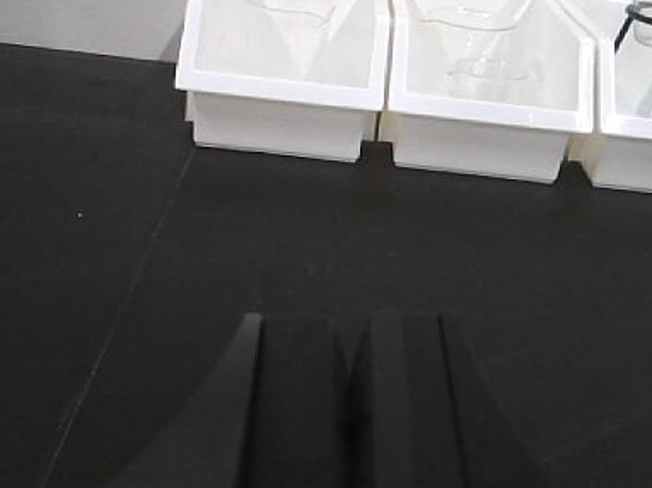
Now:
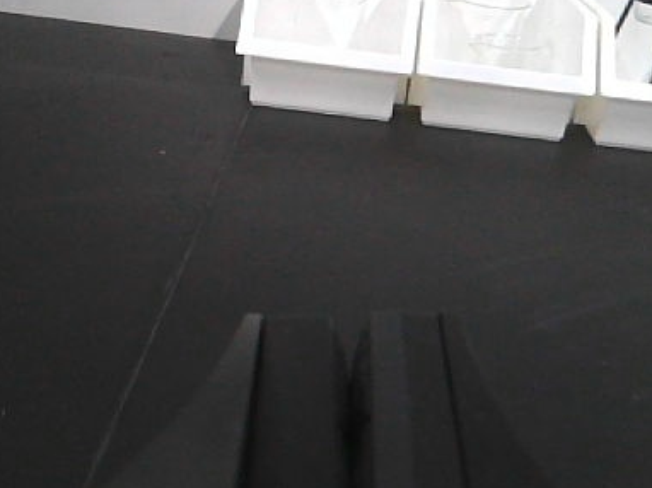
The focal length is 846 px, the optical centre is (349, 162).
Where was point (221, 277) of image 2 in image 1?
[134, 400]
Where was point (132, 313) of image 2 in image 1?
[8, 466]
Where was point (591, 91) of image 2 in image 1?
[588, 128]
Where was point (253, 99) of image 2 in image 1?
[197, 139]
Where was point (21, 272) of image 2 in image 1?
out of view
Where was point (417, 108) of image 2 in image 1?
[389, 145]
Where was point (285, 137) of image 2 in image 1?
[233, 188]
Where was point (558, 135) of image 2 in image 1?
[551, 177]
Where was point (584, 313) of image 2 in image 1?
[598, 432]
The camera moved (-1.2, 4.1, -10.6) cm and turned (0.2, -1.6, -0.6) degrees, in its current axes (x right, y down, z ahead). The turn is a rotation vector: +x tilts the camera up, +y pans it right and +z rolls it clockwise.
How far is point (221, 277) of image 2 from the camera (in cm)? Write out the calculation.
In image 1: (134, 400)
Lens distortion: small
Without the rotation = (134, 400) rotated by (-0.2, 1.6, 0.6) degrees = (156, 399)
Parallax in y = 399 - 277 = 122 px
Pixels from centre = 399 - 162 = 237 px
Depth = (focal length · move down - pixels from centre · move ahead) / parallax = (846 · 4.1 - 237 · (-10.6)) / 122 = (3468.6 - (-2512.2)) / 122 = 5980.8 / 122 = 49.0 cm
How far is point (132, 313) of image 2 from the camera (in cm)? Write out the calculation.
In image 1: (8, 466)
Lens distortion: small
Without the rotation = (8, 466) rotated by (-0.2, 1.6, 0.6) degrees = (32, 463)
Parallax in y = 463 - 313 = 150 px
Pixels from centre = 463 - 162 = 301 px
Depth = (focal length · move down - pixels from centre · move ahead) / parallax = (846 · 4.1 - 301 · (-10.6)) / 150 = (3468.6 - (-3190.6)) / 150 = 6659.2 / 150 = 44.4 cm
